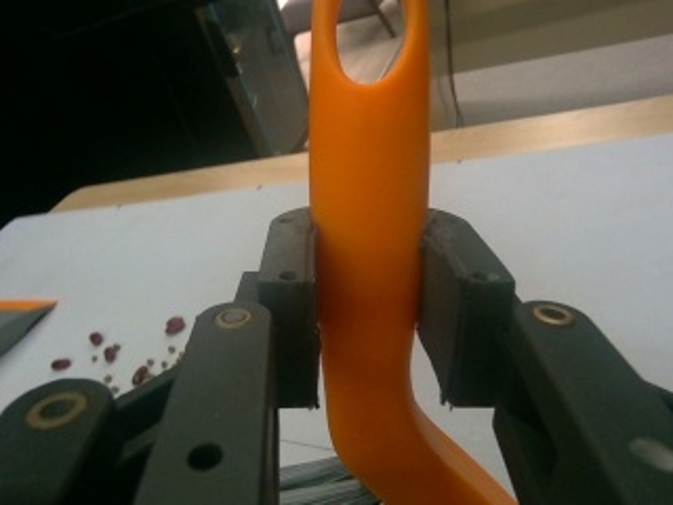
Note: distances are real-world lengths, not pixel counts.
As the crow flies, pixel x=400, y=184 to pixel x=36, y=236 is 605 mm.
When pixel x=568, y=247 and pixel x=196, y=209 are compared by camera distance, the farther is pixel x=196, y=209.
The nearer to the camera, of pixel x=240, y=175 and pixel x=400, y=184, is pixel x=400, y=184.
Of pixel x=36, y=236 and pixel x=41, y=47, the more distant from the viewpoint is pixel x=41, y=47.
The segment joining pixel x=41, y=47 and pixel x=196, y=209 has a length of 1185 mm.
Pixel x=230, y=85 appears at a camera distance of 1502 mm.
